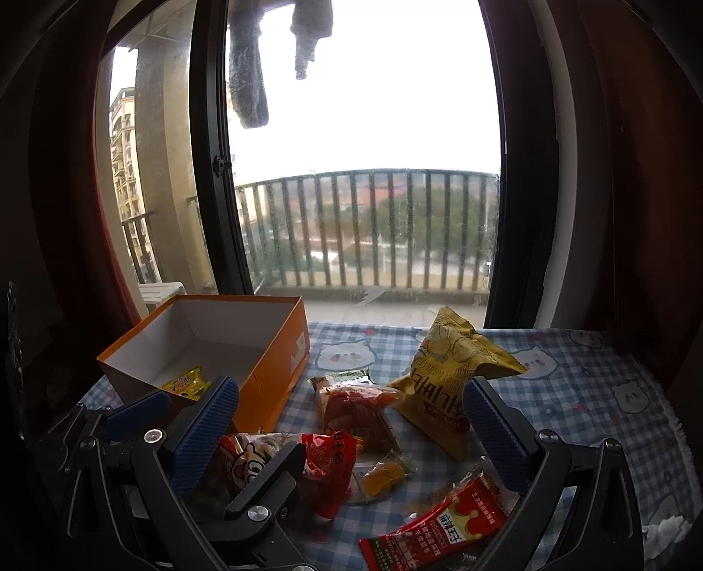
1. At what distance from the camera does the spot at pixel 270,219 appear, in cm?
69.5 cm
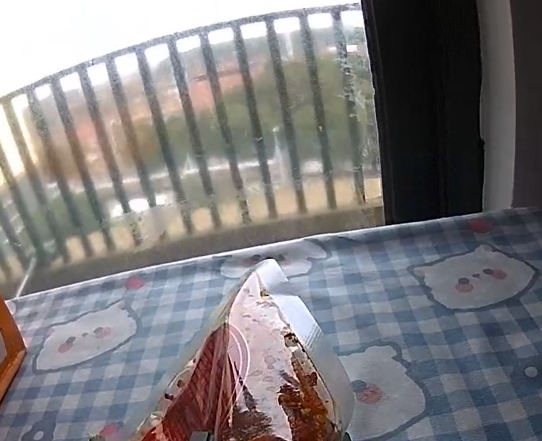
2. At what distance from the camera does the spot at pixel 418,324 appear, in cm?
29.3 cm
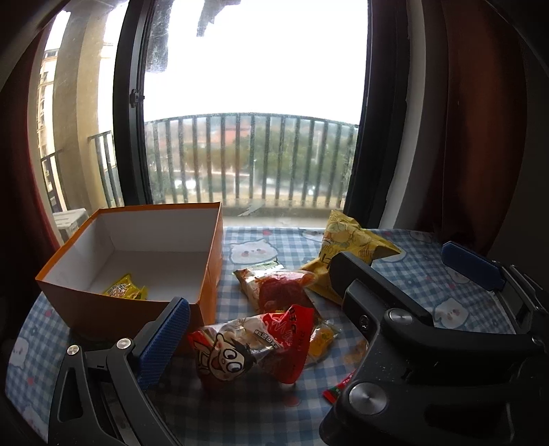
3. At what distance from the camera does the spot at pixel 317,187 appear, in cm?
70.1 cm
